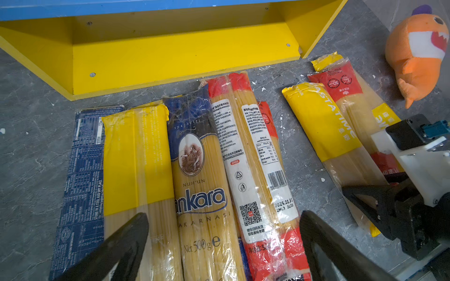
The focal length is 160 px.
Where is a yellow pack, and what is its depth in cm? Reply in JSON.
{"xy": [331, 136], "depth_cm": 29.4}
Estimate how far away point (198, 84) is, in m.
0.33
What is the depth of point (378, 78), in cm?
40.9
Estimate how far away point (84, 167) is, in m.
0.21
